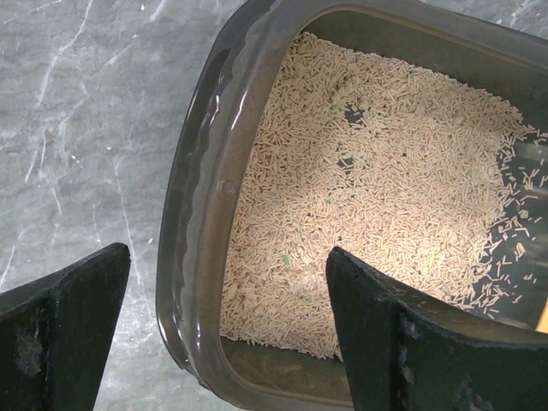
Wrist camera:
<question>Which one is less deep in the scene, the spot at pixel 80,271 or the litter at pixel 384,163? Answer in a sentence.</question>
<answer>The spot at pixel 80,271 is closest.</answer>
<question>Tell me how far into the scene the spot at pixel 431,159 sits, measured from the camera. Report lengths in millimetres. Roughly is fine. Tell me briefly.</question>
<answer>Maybe 293 mm.</answer>
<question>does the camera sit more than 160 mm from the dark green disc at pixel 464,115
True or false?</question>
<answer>I don't see a dark green disc.</answer>
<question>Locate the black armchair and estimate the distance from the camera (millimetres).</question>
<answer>I can't spot any black armchair.</answer>
